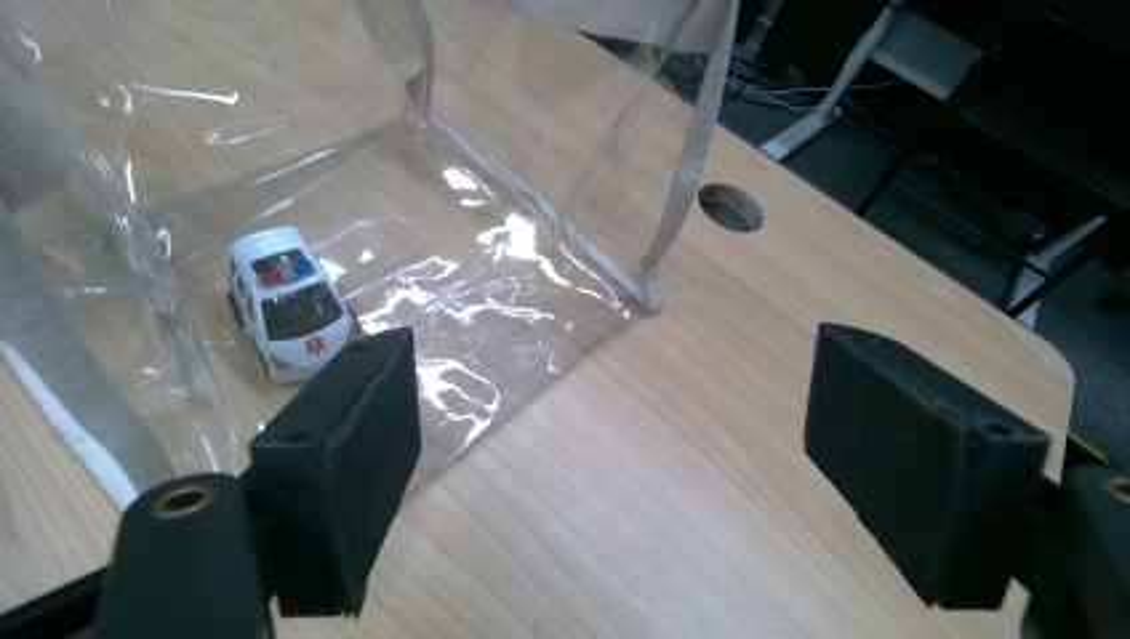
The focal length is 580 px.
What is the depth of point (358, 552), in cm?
7.2
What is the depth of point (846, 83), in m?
1.751
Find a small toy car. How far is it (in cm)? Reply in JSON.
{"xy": [297, 318], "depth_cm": 23.6}
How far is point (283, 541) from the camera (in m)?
0.066
